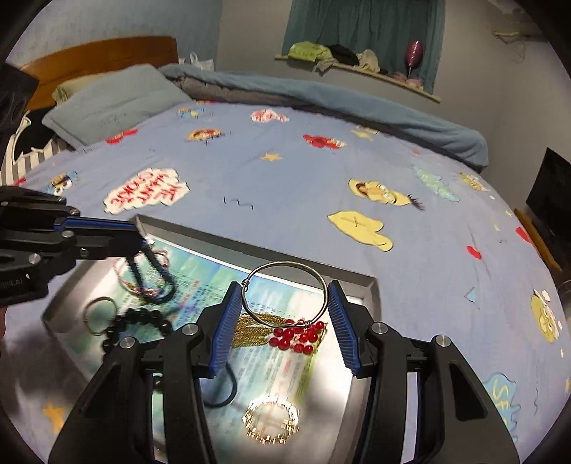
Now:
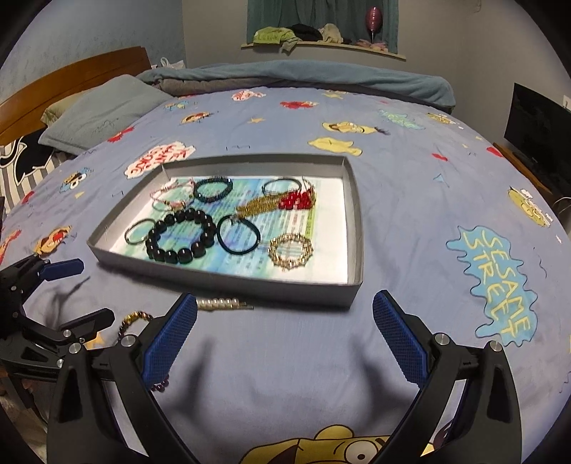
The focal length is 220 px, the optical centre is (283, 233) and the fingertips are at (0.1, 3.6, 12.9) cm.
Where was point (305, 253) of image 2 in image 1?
[287, 432]
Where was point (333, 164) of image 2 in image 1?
[357, 283]
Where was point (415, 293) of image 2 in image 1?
out of view
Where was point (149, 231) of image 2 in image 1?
[108, 323]
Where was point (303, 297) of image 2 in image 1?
out of view
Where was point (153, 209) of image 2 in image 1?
[117, 282]
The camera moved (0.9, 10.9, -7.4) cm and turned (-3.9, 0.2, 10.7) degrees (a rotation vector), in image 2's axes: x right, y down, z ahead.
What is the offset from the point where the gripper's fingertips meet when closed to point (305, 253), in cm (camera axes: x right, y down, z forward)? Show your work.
Match in image 1: (287, 432)
Lens distortion: too large to triangulate
Depth by eye: about 19.6 cm
Right of the camera = (x - centre x) * depth / focal length = (305 - 283) * 19.6 / 220 = 2.0 cm
Down from the camera = (y - centre y) * depth / focal length = (253 - 233) * 19.6 / 220 = 1.8 cm
From the fingertips = (right, down, depth) - fingertips = (2.0, 1.8, 19.6) - (0.1, 3.6, 12.9) = (1.9, -1.8, 6.7) cm
Would closing now pinch that exact spot? no
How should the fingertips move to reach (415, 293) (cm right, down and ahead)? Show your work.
Match in image 1: out of view, so can't triangulate
Depth by eye: about 15.7 cm
Right of the camera: about 11.3 cm
Down from the camera: about 5.1 cm
From the fingertips = (right, down, depth) - fingertips = (11.3, 5.1, 15.7) - (0.1, 3.6, 12.9) = (11.2, 1.5, 2.8) cm
Would closing now pinch that exact spot? no
